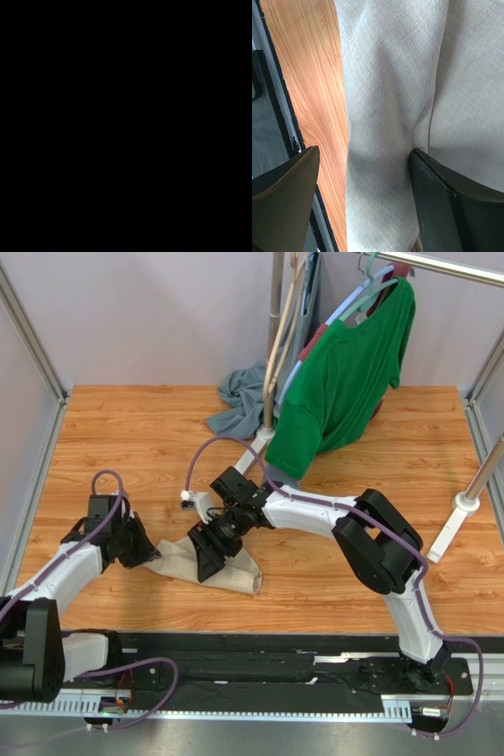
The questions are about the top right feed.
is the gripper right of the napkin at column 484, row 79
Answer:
No
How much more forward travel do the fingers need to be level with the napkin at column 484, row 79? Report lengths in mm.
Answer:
15
